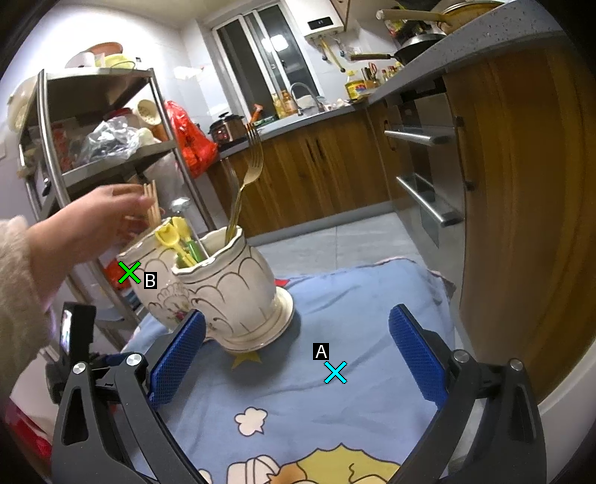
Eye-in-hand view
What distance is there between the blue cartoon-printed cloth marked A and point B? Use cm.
23.2cm
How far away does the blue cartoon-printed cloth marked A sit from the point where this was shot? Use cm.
17.4cm
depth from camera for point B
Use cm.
20.0cm
